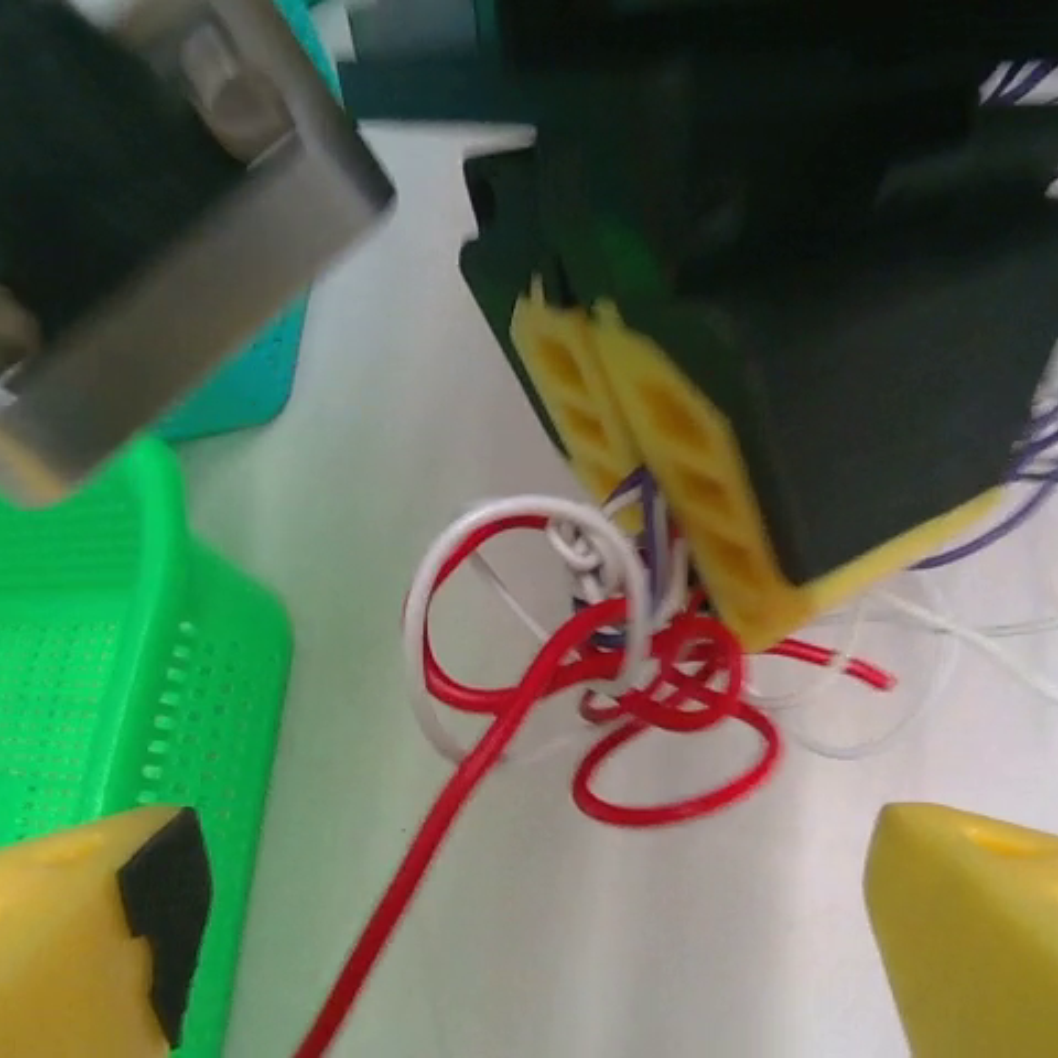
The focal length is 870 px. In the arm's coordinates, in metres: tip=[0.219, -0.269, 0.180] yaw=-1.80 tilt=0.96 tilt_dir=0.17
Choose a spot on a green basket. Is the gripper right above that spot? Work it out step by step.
Green basket: at (31, 673)
Going straight down, the gripper lands at: (840, 878)
Offset right in the picture ≈ -0.345 m
Offset up in the picture ≈ 0.093 m
Picture right, in the arm's axes = (cos(yaw), sin(yaw)) = (cos(-1.80), sin(-1.80)) = (-0.227, -0.974)
Picture up, in the arm's axes = (-sin(yaw), cos(yaw)) = (0.974, -0.227)
Move = offset right · picture right + offset up · picture up = -0.345 · (-0.227, -0.974) + 0.093 · (0.974, -0.227) = (0.169, 0.315) m
Goal = tip + move = (0.219, -0.269) + (0.169, 0.315) = (0.388, 0.046) m
Length of the move = √(0.169² + 0.315²) = 0.357 m
Lined up (within 0.02 m)? 0.357 ≥ 0.02, so no
